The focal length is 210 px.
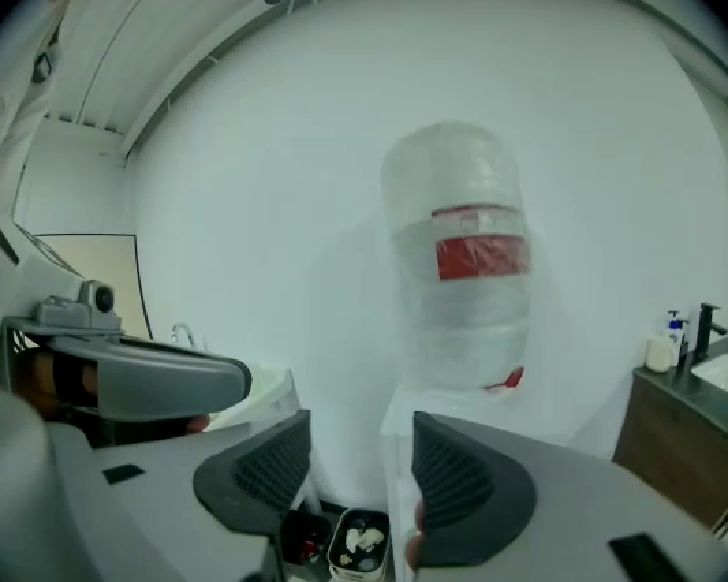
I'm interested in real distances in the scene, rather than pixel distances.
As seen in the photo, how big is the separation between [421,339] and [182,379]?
0.32 meters

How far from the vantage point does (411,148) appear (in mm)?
301

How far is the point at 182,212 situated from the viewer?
85.5cm

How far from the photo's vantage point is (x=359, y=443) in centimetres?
62.2

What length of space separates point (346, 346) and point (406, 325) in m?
0.30

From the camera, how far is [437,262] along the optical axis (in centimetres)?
28.8

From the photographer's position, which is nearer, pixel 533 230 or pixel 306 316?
pixel 533 230

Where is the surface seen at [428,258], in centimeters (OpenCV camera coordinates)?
(9.4, -4.8, 29.7)

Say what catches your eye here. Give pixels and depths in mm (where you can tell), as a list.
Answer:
- red label (481, 256): 259 mm
- upturned clear bottle (454, 182)

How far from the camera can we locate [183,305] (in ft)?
2.92

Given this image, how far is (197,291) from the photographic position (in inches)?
33.00

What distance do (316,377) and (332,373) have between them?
0.228 feet

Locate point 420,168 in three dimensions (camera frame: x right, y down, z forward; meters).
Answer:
(0.087, -0.190, 0.294)

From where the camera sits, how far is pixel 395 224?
0.34 metres

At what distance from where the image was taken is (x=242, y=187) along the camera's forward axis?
0.71 meters

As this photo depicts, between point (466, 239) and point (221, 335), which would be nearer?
point (466, 239)

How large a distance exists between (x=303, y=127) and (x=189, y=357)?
0.81m

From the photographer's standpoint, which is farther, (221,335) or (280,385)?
(221,335)
